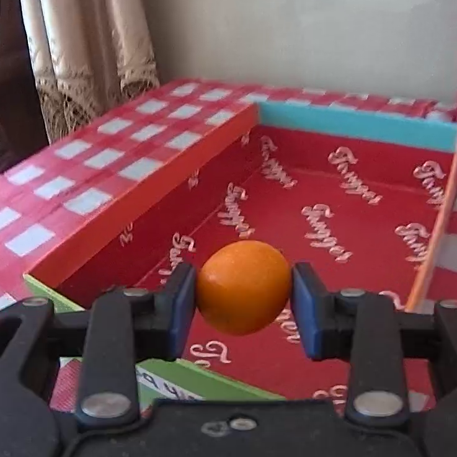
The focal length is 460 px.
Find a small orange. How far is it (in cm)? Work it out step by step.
Pixel: (243, 284)
Edge pixels: (215, 328), (270, 245)
Apparent size = sqrt((270 - 215)**2 + (328 - 245)**2) = 100 px
Real size ~ 2.7 cm
Depth = focal length * real size / apparent size = 460 * 2.7 / 100 = 12.4 cm
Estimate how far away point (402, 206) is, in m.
0.315
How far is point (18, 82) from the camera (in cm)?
71.8
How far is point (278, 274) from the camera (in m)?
0.123
